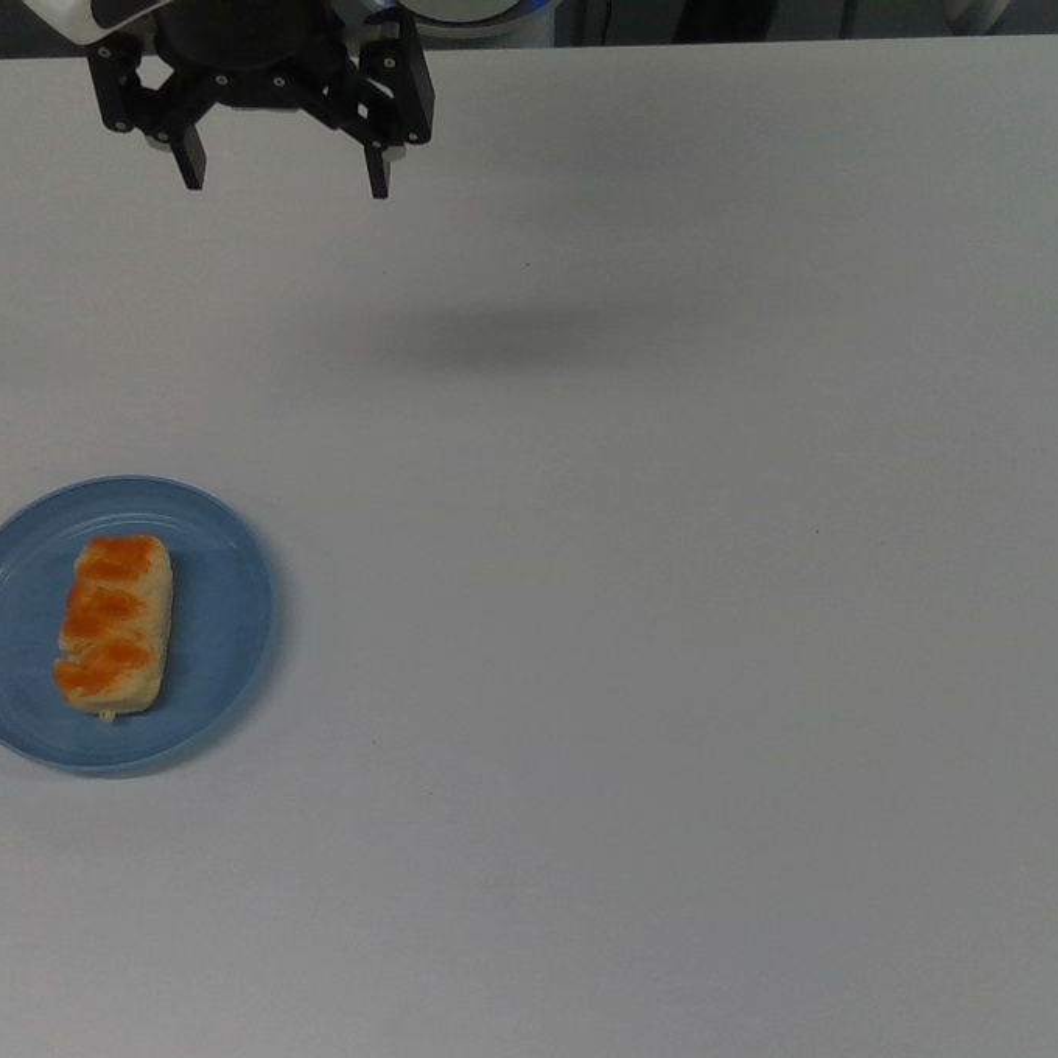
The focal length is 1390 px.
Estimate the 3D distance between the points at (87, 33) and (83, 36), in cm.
0.2
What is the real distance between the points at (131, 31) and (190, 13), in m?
0.070
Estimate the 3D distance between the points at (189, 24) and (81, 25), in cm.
6.4
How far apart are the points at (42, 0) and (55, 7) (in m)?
0.006
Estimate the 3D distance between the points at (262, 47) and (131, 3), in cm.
7.0
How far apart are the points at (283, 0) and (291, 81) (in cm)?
5.8
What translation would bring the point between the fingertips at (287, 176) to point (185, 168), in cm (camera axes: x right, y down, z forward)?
-4.5, 0.2, -2.0
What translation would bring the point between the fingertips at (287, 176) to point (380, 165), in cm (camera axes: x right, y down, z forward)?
5.0, 0.0, -2.0
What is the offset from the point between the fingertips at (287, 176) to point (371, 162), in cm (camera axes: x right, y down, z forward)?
4.6, 0.2, -3.0
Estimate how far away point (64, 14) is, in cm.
48.9
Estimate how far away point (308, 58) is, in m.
0.603
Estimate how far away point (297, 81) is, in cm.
60.9
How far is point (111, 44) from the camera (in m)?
0.599
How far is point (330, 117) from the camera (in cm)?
62.8
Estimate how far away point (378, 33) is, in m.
0.603
